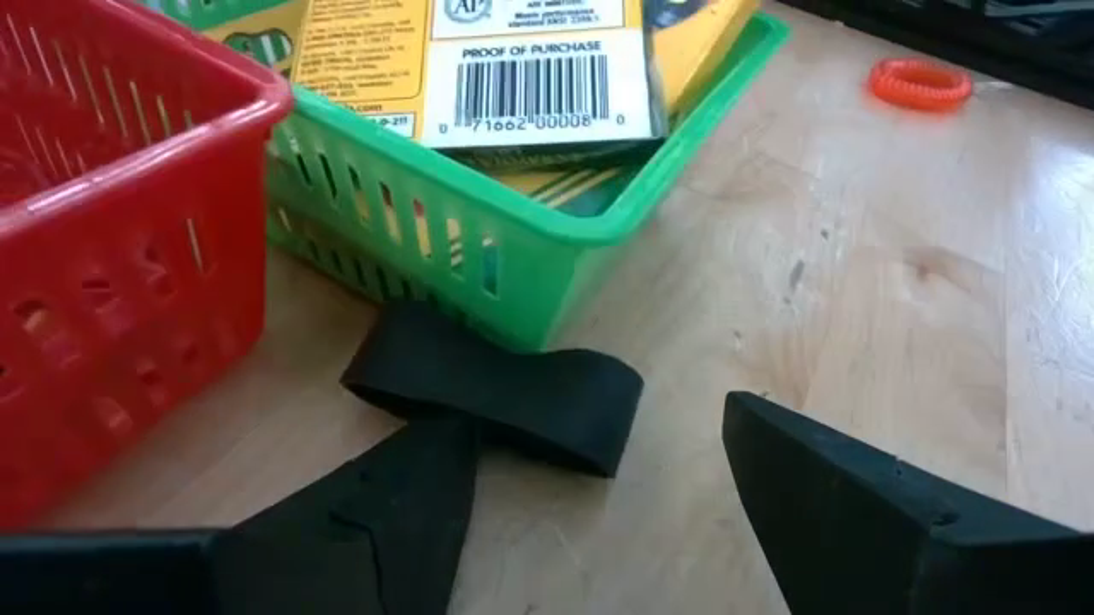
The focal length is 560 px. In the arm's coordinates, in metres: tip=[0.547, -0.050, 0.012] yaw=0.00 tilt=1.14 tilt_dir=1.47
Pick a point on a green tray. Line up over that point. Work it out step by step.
Green tray: pixel (532, 231)
Where the gripper would land: (602, 409)
Offset right in the image ≈ -0.022 m
Offset up in the image ≈ -0.004 m
Image right, in the arm's axes = (cos(yaw), sin(yaw)) = (cos(0.00), sin(0.00)) = (1.000, 0.000)
Image up, in the arm's axes = (-sin(yaw), cos(yaw)) = (0.000, 1.000)
Move = offset right · image right + offset up · image up = -0.022 · (1.000, 0.000) + (-0.004) · (0.000, 1.000) = (-0.022, -0.004) m
Target = tip + move = (0.547, -0.050) + (-0.022, -0.004) = (0.525, -0.054) m
Distance to move = √((-0.022)² + (-0.004)²) = 0.022 m
Lined up before moving (within 0.02 m)? 0.022 ≥ 0.02, so no
